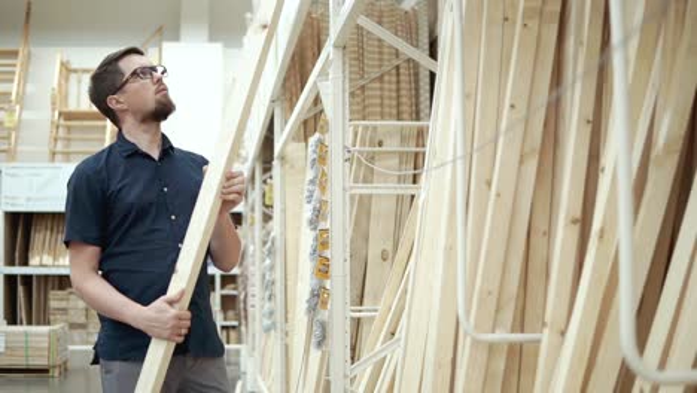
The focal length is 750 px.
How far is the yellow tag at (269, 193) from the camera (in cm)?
684.0
